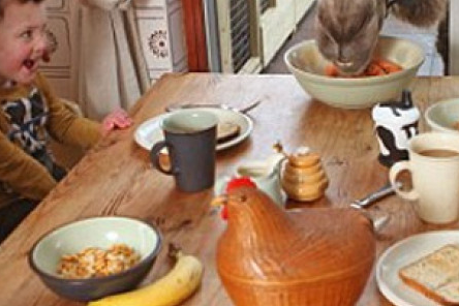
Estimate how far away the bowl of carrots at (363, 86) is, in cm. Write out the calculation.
Edges: (284, 62), (425, 55)
Real size ≈ 33.2 cm
Size in pixels = √((425 - 284)² + (62 - 55)²) = 141 px
Focal length ≈ 840 px
Depth = focal length · real size / size in pixels = 840 · 33.2 / 141 = 197.8 cm
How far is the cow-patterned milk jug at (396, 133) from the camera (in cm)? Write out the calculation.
Edges: (401, 93), (400, 161)
Real size ≈ 13.2 cm
Size in pixels = √((401 - 400)² + (161 - 93)²) = 68 px
Depth = focal length · real size / size in pixels = 840 · 13.2 / 68 = 163.1 cm
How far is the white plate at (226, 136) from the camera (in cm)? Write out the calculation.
Edges: (133, 128), (253, 128)
Real size ≈ 26.7 cm
Size in pixels = 253 - 133 = 120 px
Depth = focal length · real size / size in pixels = 840 · 26.7 / 120 = 186.9 cm
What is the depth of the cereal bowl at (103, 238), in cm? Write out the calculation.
Edges: (33, 271), (162, 235)
Real size ≈ 20.5 cm
Size in pixels = √((162 - 33)² + (271 - 235)²) = 134 px
Depth = focal length · real size / size in pixels = 840 · 20.5 / 134 = 128.5 cm
